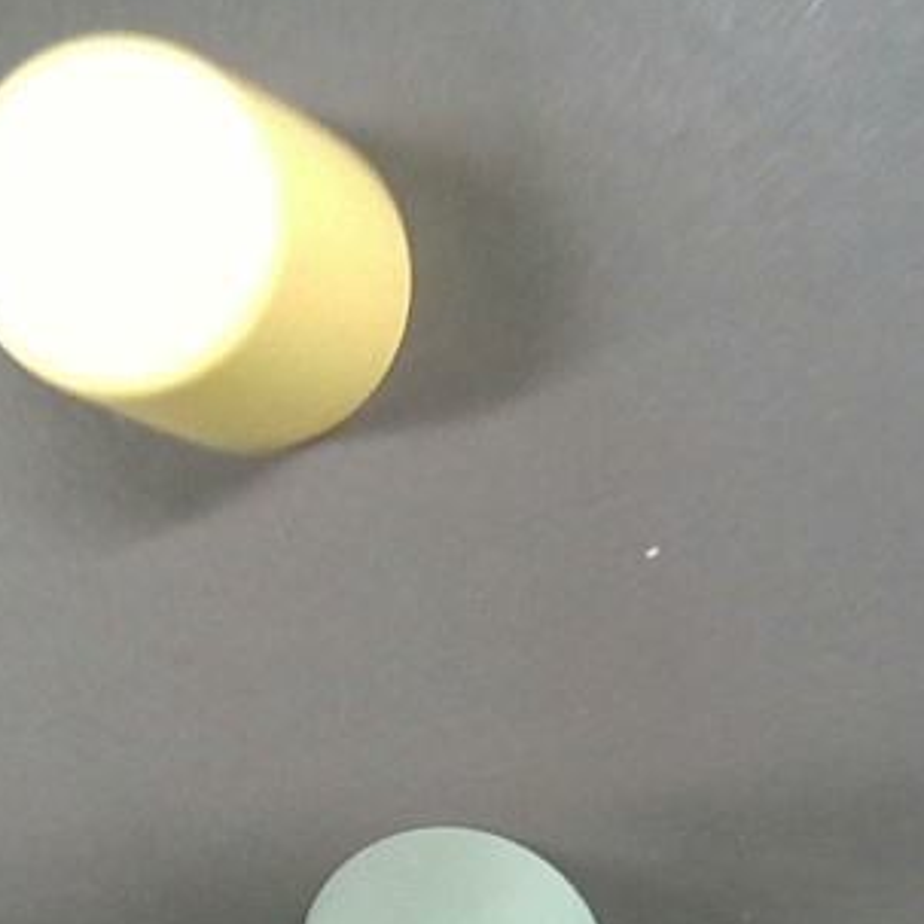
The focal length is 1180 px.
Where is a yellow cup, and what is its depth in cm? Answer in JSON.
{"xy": [178, 248], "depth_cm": 18.5}
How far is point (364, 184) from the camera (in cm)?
24.3
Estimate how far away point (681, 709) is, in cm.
27.7
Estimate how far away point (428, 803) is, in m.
0.28
